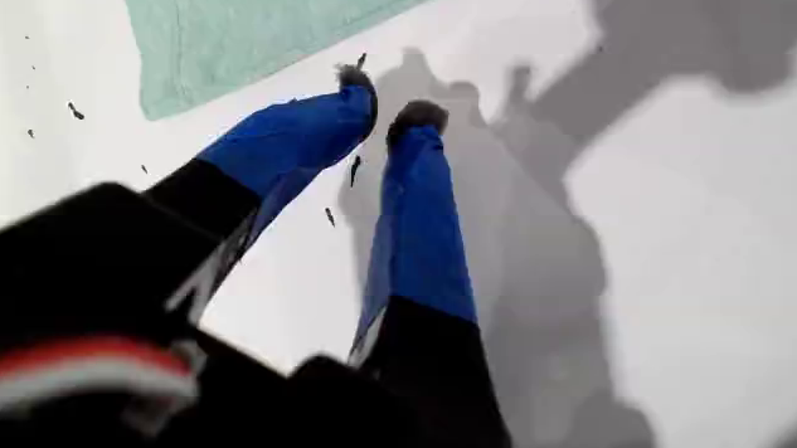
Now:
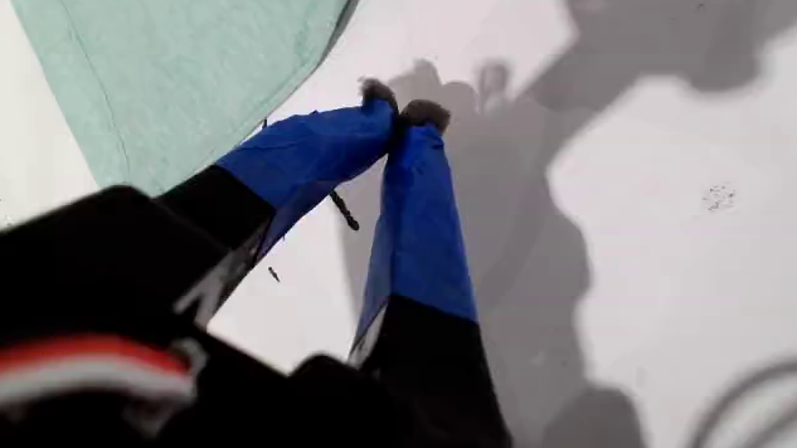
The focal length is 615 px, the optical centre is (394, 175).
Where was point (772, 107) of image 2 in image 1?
out of view
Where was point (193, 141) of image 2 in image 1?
[261, 36]
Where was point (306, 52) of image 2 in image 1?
out of view
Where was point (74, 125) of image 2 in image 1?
out of view
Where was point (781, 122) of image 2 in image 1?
out of view
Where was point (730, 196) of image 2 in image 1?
out of view
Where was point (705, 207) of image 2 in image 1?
out of view
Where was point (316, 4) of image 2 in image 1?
out of view
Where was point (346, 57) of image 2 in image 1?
out of view
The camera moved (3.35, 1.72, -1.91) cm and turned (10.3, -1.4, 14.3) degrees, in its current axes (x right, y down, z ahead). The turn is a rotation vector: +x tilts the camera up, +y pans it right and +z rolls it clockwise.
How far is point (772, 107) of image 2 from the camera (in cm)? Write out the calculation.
In image 1: out of view, so can't triangulate
Depth ≈ 15.6 cm
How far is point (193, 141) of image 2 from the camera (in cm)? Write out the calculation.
In image 1: (261, 36)
Lens distortion: small
With the camera's turn undone = (261, 36) rotated by (-10.3, 1.4, -14.3) degrees = (263, 182)
Shift in x = 263 - 193 = 70 px
Pixels from centre = 263 - 394 = -131 px
Depth = (focal length × move right - pixels from centre × move ahead) / shift = (615 × 3.35 - (-131) × (-1.91)) / 70 = (2060.25 - 250.21) / 70 = 1810.04 / 70 = 25.9 cm
